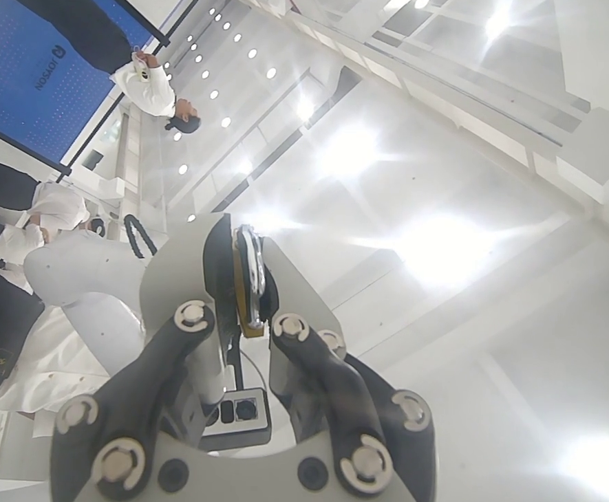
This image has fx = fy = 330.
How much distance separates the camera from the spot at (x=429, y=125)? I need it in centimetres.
Around 740.2 cm.
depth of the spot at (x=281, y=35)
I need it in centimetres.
Roughly 1041.3 cm from the viewpoint.
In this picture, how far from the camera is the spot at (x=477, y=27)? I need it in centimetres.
About 696.3 cm.
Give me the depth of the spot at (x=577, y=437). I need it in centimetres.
That's 472.1 cm.
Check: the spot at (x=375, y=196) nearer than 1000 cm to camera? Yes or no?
yes
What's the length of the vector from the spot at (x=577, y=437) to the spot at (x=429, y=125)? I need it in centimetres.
Looks like 596.7 cm.
